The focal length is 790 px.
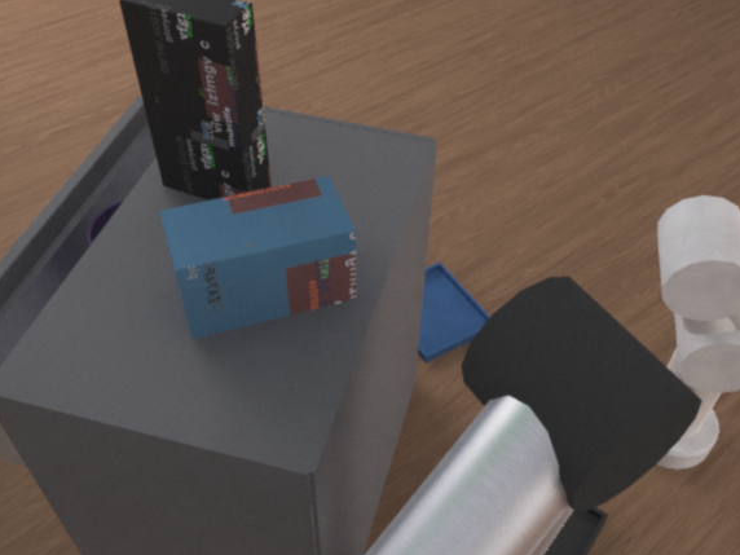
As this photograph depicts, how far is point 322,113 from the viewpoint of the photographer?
4.652ft

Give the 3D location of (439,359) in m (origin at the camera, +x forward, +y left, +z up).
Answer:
(1.044, -0.092, -0.108)

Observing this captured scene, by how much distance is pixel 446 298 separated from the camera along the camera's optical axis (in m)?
1.11

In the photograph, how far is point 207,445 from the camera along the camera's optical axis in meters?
0.52

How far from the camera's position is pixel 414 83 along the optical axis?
1.49 metres

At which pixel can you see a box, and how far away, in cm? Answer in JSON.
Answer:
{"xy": [199, 87], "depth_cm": 59.4}

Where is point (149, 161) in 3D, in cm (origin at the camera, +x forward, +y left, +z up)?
(80.5, 22.1, 11.6)

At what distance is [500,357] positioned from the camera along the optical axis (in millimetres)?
446

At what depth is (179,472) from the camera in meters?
0.55

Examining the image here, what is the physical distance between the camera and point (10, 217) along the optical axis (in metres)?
1.22

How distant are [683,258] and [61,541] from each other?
0.71 meters

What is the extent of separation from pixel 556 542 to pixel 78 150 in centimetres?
97.5

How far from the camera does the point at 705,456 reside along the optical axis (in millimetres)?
930
